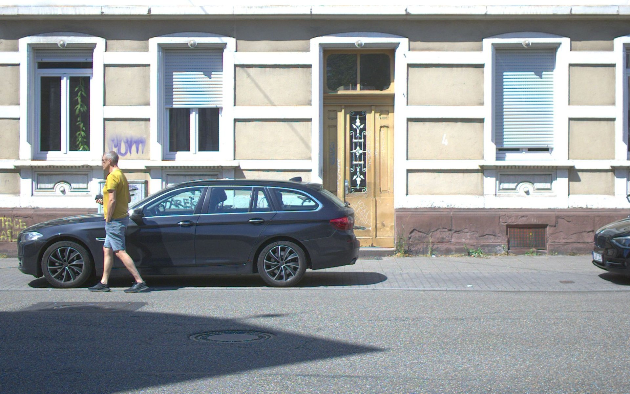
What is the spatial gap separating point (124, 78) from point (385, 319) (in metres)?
10.3

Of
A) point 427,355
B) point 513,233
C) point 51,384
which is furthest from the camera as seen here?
point 513,233

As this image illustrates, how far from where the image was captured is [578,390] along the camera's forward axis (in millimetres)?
7793

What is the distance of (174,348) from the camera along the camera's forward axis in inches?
380

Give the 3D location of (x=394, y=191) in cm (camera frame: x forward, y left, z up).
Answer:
(2053, -150, 2)

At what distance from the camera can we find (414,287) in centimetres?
1568

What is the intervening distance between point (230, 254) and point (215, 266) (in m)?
0.27

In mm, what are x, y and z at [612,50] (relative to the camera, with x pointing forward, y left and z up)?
(20110, -5350, 2535)

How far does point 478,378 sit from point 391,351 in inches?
56.8

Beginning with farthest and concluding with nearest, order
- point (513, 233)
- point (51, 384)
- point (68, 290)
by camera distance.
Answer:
1. point (513, 233)
2. point (68, 290)
3. point (51, 384)

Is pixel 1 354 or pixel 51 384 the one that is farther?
pixel 1 354

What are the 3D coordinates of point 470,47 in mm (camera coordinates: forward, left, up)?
(20176, -2818, 2586)

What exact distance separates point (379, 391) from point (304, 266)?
7.71 meters

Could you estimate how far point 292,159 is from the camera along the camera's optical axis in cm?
2026

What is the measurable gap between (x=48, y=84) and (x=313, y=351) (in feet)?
41.3

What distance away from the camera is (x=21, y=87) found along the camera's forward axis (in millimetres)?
20344

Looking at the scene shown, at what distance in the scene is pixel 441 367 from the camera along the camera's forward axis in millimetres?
8648

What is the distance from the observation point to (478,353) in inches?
369

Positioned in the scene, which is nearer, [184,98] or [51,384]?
[51,384]

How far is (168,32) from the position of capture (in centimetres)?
2028

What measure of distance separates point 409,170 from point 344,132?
138 centimetres

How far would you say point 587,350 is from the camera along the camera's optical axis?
31.3 feet
